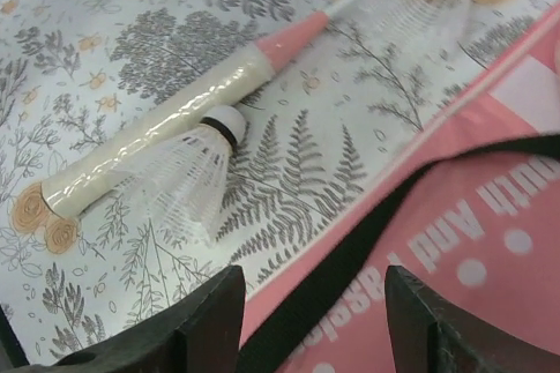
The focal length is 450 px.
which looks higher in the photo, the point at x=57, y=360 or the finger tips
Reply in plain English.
The finger tips are higher in the photo.
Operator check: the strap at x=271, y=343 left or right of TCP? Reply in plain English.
To bring the tool in line with the strap at x=271, y=343, nudge it left.
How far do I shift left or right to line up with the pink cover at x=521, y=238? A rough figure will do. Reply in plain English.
I need to move sideways to line up with the pink cover at x=521, y=238, and the move is 88 mm to the right.
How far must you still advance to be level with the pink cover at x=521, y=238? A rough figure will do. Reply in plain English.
For the fingertips to be even with the pink cover at x=521, y=238, the arm must advance 35 mm.
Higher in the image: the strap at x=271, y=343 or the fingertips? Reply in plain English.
The fingertips are higher in the image.
